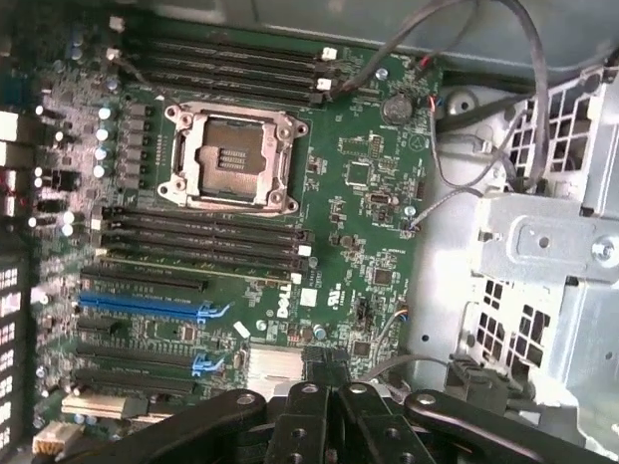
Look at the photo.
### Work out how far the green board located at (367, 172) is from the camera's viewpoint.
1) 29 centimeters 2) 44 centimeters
1

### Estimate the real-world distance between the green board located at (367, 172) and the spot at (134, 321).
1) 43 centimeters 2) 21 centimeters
2

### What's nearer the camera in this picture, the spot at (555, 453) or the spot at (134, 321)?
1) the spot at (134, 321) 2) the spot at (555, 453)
2

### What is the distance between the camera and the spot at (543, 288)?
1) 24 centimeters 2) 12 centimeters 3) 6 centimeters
1

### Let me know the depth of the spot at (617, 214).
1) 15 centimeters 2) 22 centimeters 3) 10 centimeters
2

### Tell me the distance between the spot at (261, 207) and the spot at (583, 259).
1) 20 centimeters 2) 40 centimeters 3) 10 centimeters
1

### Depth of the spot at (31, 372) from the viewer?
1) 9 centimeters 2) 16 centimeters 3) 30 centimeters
3

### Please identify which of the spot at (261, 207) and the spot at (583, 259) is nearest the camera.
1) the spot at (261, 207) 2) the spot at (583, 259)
2

